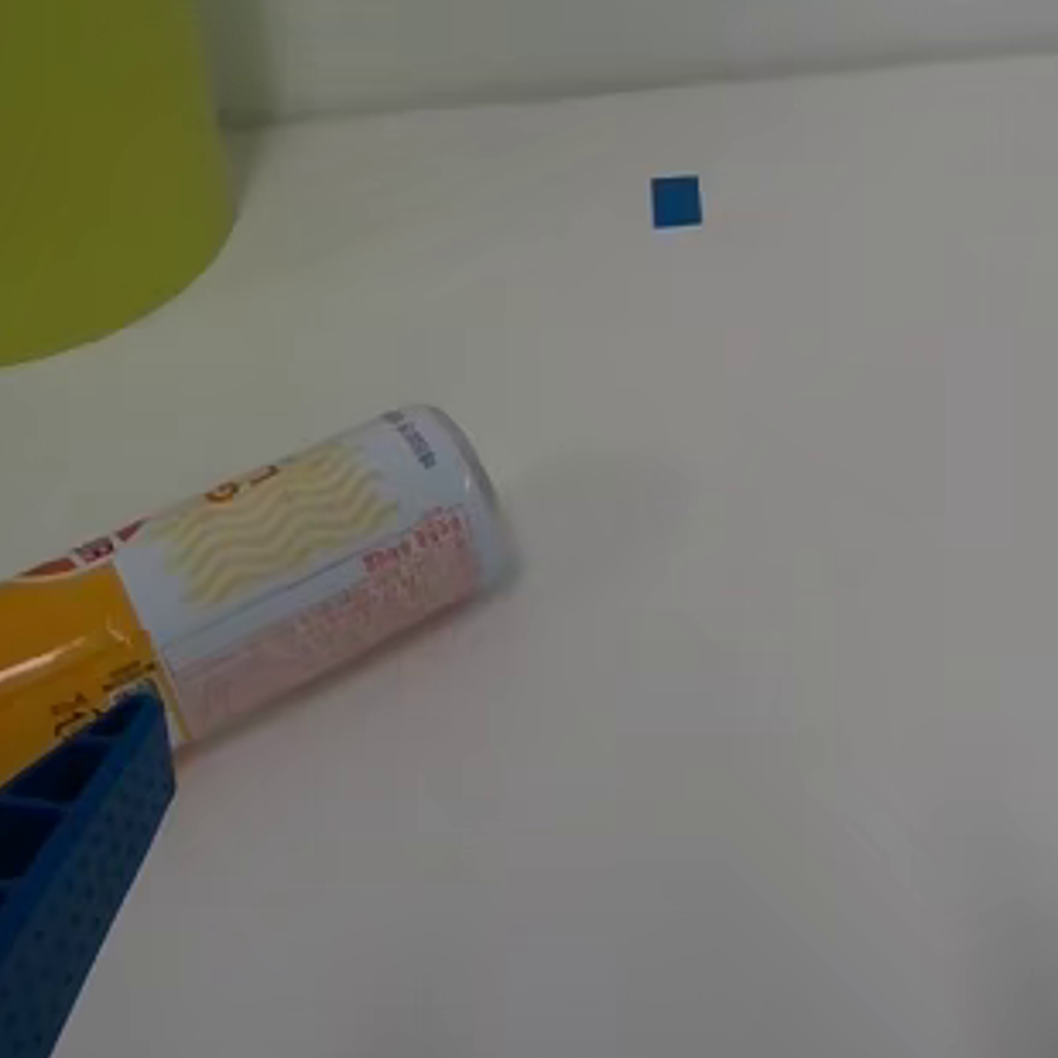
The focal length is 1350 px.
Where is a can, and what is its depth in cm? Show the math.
Pixel: (224, 607)
Edges: (171, 509), (257, 707)
Size in pixels = √((257 - 171)² + (707 - 509)²) = 216 px
True size ≈ 5.1 cm
Depth = focal length × true size / size in pixels = 1350 × 5.1 / 216 = 31.9 cm
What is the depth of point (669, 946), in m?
0.279
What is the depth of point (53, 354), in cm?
47.1
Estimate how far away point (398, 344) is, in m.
0.462
